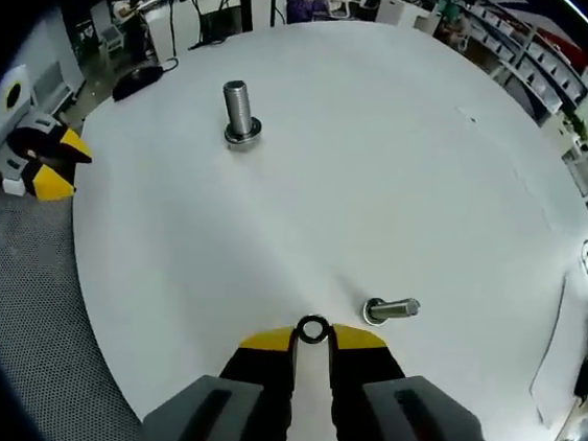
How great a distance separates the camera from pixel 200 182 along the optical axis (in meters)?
0.191

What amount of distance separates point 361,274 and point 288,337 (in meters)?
0.087

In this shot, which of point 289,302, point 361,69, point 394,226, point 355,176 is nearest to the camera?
point 289,302

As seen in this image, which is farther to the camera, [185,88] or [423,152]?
[185,88]

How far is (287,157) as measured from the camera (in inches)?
7.99

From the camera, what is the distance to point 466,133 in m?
0.243

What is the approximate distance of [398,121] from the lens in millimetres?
235

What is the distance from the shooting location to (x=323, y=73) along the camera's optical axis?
278 millimetres

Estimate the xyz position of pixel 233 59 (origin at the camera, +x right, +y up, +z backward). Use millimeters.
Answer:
(-111, 290, -307)

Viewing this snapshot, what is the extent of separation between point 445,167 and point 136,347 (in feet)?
1.184

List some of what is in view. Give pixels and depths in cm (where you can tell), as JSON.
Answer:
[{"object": "white bench", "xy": [394, 158], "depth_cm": 20.7}, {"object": "small dark metal ring washer", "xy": [312, 329]}]

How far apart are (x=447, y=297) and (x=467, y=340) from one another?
0.051 meters

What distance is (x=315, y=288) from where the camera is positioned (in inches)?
6.04

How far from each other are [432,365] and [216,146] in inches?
11.26

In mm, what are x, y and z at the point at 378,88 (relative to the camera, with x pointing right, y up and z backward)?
(123, 199, -268)

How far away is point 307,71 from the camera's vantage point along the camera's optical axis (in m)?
0.279

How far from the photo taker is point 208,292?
15.1 cm
